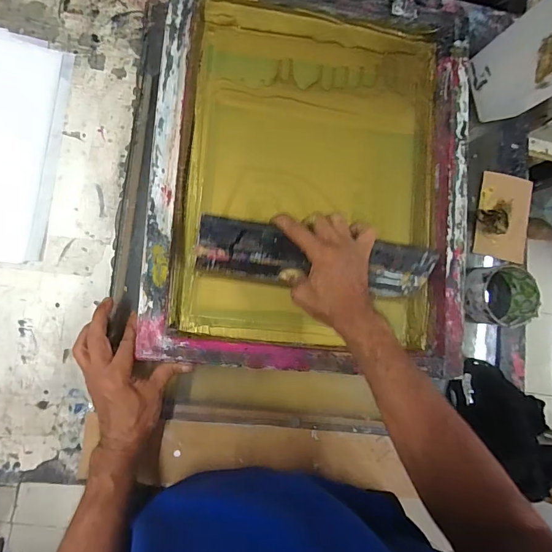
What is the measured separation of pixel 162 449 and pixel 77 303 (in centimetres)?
20.6

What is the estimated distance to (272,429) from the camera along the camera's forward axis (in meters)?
0.506

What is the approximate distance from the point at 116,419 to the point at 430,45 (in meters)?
0.638

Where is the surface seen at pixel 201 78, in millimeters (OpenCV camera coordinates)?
(-98, -261, 494)

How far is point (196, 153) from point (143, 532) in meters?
0.412

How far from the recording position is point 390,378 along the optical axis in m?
0.395

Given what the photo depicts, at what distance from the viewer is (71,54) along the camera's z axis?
0.468 metres

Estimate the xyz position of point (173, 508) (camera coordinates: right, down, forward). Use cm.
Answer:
(-9.6, 21.6, 36.4)

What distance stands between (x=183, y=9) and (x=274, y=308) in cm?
38.9

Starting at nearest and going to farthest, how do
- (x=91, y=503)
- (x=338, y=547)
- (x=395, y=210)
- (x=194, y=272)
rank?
(x=338, y=547) → (x=91, y=503) → (x=194, y=272) → (x=395, y=210)

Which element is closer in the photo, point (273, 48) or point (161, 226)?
point (161, 226)

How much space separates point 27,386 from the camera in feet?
1.465

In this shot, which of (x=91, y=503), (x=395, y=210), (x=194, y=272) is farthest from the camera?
(x=395, y=210)

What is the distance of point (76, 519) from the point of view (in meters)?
0.380

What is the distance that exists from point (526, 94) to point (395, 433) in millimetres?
448

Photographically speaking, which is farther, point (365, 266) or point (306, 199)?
point (306, 199)

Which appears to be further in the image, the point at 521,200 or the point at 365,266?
the point at 521,200

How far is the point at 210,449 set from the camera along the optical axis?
0.488 m

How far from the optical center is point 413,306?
21.37 inches

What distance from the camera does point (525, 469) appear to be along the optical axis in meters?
0.504

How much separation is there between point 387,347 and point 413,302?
0.528 ft

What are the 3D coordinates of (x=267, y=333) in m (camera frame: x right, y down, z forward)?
(-0.012, 0.073, 0.503)

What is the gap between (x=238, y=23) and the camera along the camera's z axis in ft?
1.663
